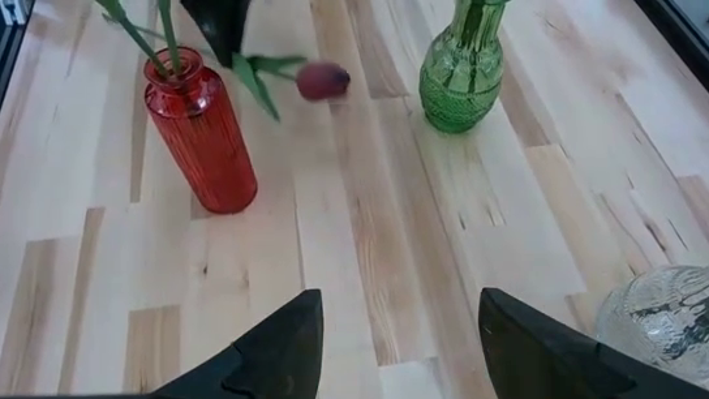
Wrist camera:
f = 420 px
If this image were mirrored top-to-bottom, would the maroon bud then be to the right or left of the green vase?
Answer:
left
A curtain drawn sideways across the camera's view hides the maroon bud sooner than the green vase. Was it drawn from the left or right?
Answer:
left
